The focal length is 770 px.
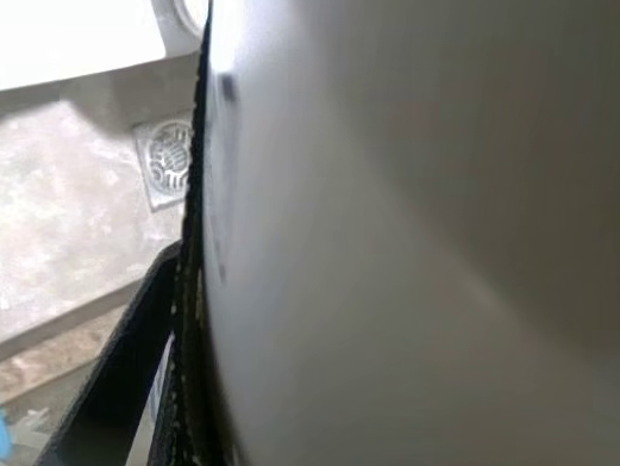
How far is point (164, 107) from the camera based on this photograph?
89.5 centimetres

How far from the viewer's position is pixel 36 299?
2.603 feet

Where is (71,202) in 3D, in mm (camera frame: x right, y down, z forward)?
(-254, -31, 815)

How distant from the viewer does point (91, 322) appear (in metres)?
0.836

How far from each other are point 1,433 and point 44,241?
0.812 ft

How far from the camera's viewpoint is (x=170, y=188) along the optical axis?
0.904 metres

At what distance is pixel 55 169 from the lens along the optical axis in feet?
2.630

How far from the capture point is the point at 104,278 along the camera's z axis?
84.6 cm

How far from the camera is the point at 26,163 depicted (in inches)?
30.75

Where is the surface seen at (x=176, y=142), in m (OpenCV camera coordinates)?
(-0.158, -0.103, 0.906)

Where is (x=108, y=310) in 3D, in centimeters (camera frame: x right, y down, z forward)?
(-22.8, 8.7, 85.5)

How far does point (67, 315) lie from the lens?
2.682ft

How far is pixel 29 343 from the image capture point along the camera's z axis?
78.8cm
